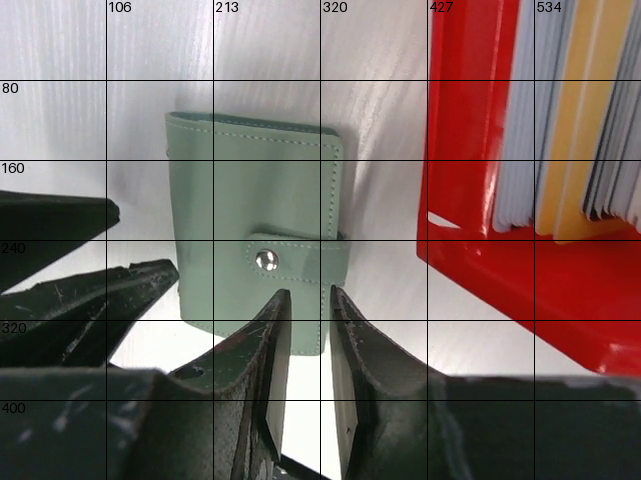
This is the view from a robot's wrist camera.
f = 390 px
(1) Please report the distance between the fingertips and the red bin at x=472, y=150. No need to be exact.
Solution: About 8 centimeters.
